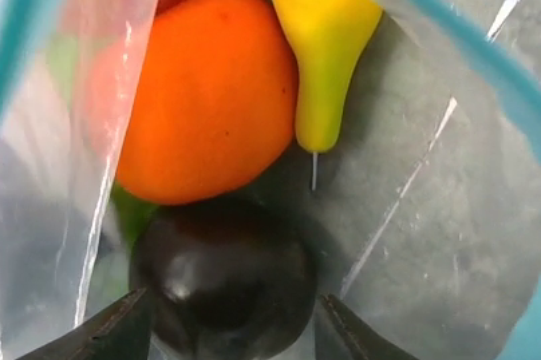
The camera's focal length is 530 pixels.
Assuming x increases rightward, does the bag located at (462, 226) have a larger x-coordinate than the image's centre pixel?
Yes
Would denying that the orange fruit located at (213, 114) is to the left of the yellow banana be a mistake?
Yes
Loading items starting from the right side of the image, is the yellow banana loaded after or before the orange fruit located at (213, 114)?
Before
